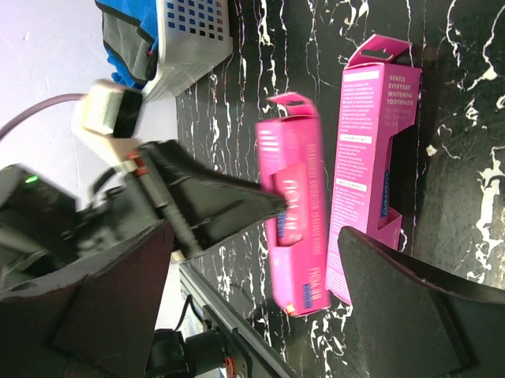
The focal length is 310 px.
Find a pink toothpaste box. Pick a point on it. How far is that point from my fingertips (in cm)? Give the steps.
Where the fingertips would meet: pixel (251, 232), depth ≈ 14.9 cm
Pink toothpaste box: pixel (288, 139), depth ≈ 22.3 cm
Forward = object depth - fingertip depth = 22.3 - 14.9 = 7.4 cm
Right of the fingertips ≈ 2.5 cm
Down from the fingertips ≈ -5.7 cm
Distance = sqrt(forward^2 + right^2 + down^2) = sqrt(7.4^2 + 2.5^2 + (-5.7)^2) = 9.7 cm
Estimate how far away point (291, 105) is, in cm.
22.8
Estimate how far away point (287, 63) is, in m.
0.313
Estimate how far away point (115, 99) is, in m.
0.236
